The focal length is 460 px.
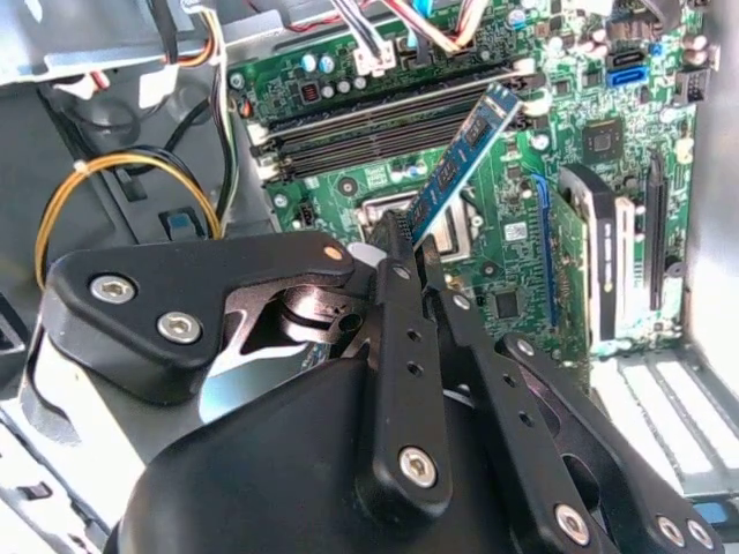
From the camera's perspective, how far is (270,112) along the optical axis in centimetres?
26.0

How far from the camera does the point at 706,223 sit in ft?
0.855

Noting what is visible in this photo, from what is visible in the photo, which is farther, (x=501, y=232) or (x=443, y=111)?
(x=501, y=232)

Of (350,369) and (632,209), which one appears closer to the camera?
(350,369)

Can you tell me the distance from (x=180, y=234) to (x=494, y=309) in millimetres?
222

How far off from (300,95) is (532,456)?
0.226m

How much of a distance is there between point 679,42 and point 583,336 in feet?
0.508

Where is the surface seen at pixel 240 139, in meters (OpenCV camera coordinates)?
(-0.076, -0.081, 0.274)

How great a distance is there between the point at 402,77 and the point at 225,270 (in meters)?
0.191

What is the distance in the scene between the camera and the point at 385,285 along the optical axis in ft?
0.388

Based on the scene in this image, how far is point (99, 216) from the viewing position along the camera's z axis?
290 millimetres

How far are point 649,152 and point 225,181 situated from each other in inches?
9.61

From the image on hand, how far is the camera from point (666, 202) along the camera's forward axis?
0.848 feet

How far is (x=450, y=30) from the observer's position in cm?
20.8

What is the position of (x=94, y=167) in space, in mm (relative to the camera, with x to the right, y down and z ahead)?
(-132, -51, 218)

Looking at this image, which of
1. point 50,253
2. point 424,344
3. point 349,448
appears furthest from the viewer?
point 50,253

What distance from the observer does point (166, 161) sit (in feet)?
0.777

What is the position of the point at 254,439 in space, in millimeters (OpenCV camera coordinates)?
(-16, 24, 66)

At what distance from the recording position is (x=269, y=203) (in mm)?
299

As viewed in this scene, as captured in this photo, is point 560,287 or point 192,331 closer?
point 192,331

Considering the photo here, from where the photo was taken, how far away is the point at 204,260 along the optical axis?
0.299ft

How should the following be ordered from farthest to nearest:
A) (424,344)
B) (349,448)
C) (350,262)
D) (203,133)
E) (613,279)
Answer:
(203,133)
(613,279)
(350,262)
(424,344)
(349,448)
